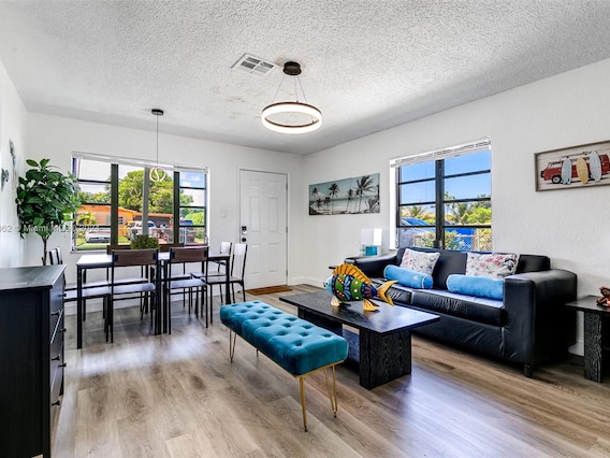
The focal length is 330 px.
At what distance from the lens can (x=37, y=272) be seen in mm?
1817

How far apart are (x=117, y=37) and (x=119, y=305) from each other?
3533 mm

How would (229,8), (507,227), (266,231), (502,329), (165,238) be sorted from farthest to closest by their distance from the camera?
1. (266,231)
2. (165,238)
3. (507,227)
4. (502,329)
5. (229,8)

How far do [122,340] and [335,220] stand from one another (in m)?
3.60

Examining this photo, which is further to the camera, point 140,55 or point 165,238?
point 165,238

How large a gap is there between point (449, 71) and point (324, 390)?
291 cm

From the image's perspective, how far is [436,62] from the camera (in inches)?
111

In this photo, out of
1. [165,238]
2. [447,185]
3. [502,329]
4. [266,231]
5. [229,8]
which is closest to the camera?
[229,8]

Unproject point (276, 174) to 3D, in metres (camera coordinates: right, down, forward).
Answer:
(-0.54, -1.03, 6.17)

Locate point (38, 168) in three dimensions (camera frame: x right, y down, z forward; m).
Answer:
(-3.39, -0.77, 4.14)

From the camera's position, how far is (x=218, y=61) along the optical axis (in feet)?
9.26

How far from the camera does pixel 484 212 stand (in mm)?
3694

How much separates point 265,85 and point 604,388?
3715 millimetres

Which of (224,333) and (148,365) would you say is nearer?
(148,365)

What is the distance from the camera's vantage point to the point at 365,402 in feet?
6.91

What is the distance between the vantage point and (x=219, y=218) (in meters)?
5.43

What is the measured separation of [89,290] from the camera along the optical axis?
3285mm

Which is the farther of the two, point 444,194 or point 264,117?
point 444,194

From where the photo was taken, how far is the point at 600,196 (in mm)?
2765

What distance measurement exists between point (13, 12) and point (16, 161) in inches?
72.5

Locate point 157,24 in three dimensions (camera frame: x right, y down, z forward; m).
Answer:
(-1.05, -1.46, 2.32)

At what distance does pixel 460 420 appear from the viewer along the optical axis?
6.25ft

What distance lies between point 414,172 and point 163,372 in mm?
3744
